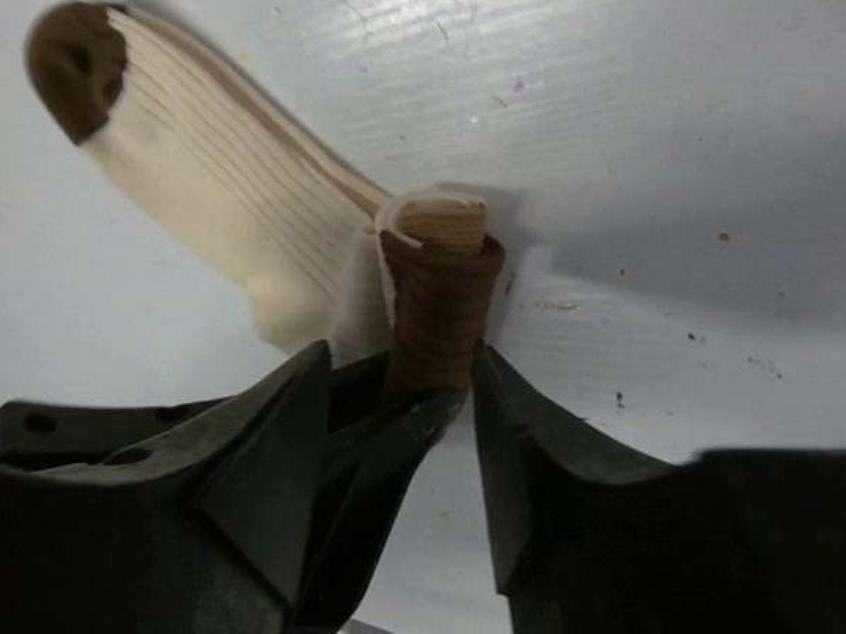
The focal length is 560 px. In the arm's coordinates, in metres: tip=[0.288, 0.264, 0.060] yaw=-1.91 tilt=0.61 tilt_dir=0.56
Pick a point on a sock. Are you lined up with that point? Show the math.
Sock: pixel (178, 131)
Going straight down, the gripper lands at: (436, 322)
Error right in the picture ~ -0.122 m
Error up in the picture ~ 0.039 m
Picture right, in the arm's axes = (cos(yaw), sin(yaw)) = (cos(-1.91), sin(-1.91)) = (-0.333, -0.943)
Picture up, in the arm's axes = (-sin(yaw), cos(yaw)) = (0.943, -0.333)
Move = error right * picture right + error up * picture up = -0.122 * (-0.333, -0.943) + 0.039 * (0.943, -0.333) = (0.077, 0.102) m
New position = tip + move = (0.288, 0.264) + (0.077, 0.102) = (0.365, 0.366) m
Length of the move = sqrt(0.077**2 + 0.102**2) = 0.128 m
Lined up (within 0.02 m)? 0.128 >= 0.02, so no
